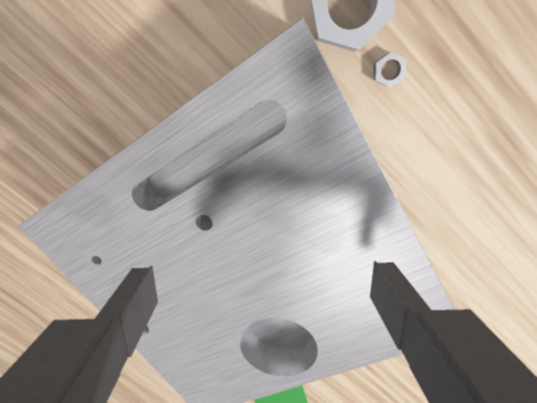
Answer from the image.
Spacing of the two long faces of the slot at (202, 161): 16 millimetres
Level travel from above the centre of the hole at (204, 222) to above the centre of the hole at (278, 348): 95 millimetres
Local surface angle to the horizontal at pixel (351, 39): 0 deg
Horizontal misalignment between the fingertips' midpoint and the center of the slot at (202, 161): 58 millimetres
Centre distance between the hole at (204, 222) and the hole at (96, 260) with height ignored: 76 millimetres
